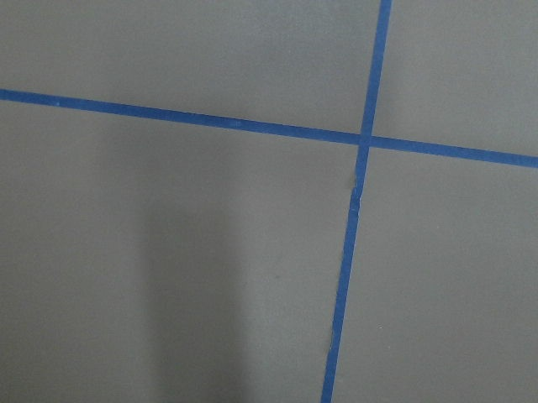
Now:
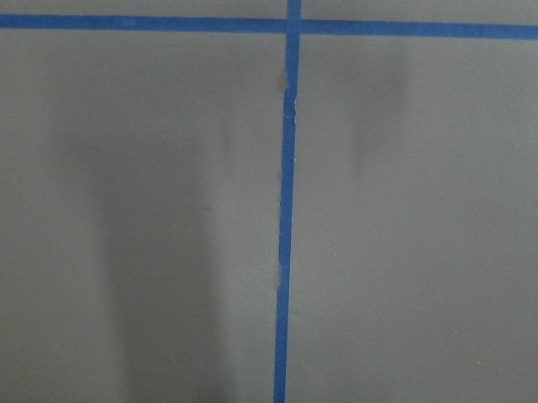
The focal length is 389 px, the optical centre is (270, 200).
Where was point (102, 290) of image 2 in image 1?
[178, 337]
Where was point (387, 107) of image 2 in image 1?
[435, 210]
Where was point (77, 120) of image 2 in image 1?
[181, 194]
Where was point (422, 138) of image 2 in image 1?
[461, 237]
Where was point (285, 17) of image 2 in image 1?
[359, 132]
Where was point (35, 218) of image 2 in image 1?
[132, 270]
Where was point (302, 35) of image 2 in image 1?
[371, 148]
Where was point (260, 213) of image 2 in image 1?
[320, 285]
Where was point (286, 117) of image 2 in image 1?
[351, 209]
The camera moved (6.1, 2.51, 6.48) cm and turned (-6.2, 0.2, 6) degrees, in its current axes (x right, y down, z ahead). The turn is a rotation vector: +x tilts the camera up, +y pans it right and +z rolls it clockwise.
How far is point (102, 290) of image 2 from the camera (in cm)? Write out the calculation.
In image 1: (178, 337)
Lens distortion: small
Without the rotation = (178, 337) rotated by (6.2, -0.2, -6) degrees = (192, 300)
Disparity in x = 192 − 102 = 90 px
Pixels from centre = 192 − 270 = -78 px
Depth = (focal length × move right − pixels from centre × move ahead) ÷ disparity = (389 × 6.1 − (-78) × 6.48) ÷ 90 = (2372.9 − (-505.44)) ÷ 90 = 2878.34 ÷ 90 = 32.0 cm
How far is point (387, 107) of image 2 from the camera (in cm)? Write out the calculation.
In image 1: (435, 210)
Lens distortion: small
Without the rotation = (435, 210) rotated by (6.2, -0.2, -6) degrees = (432, 151)
Disparity in x = 432 − 387 = 45 px
Pixels from centre = 432 − 270 = 162 px
Depth = (focal length × move right − pixels from centre × move ahead) ÷ disparity = (389 × 6.1 − 162 × 6.48) ÷ 45 = (2372.9 − 1049.76) ÷ 45 = 1323.14 ÷ 45 = 29.4 cm
